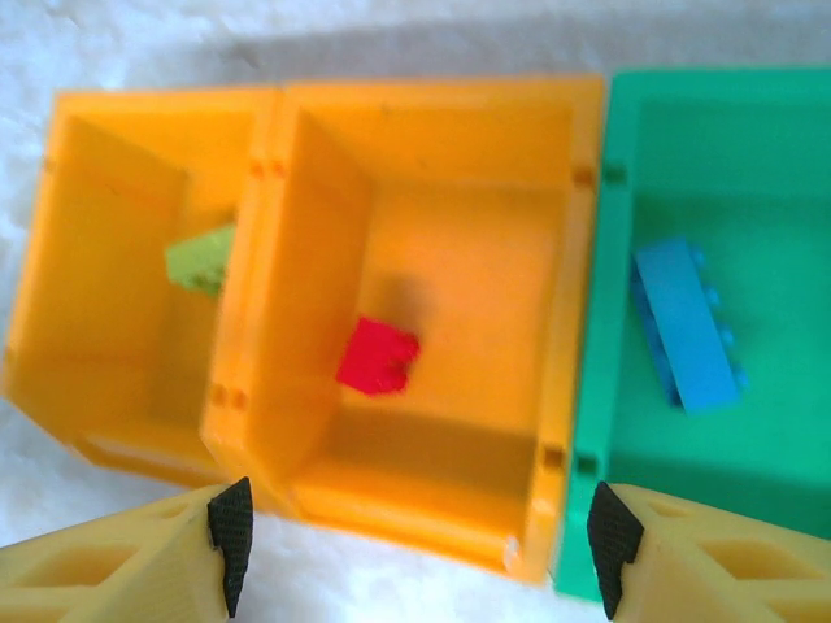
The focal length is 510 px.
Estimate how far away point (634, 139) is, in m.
0.158
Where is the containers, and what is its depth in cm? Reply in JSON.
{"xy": [571, 260], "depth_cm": 16.0}
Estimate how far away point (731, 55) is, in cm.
22.5
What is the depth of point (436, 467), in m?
0.238
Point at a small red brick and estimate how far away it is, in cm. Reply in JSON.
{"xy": [378, 356], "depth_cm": 22.1}
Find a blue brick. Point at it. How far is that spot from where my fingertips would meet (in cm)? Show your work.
Where the fingertips would meet: pixel (419, 509), depth ≈ 9.3 cm
Blue brick: pixel (688, 326), depth ≈ 18.8 cm
Forward = object depth - fingertip depth = 18.8 - 9.3 = 9.5 cm
Right of the fingertips ≈ 10.1 cm
Down from the fingertips ≈ -3.2 cm
Straight-line distance = sqrt(forward^2 + right^2 + down^2) = sqrt(9.5^2 + 10.1^2 + (-3.2)^2) = 14.2 cm
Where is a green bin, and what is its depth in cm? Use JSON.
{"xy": [729, 103], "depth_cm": 15.2}
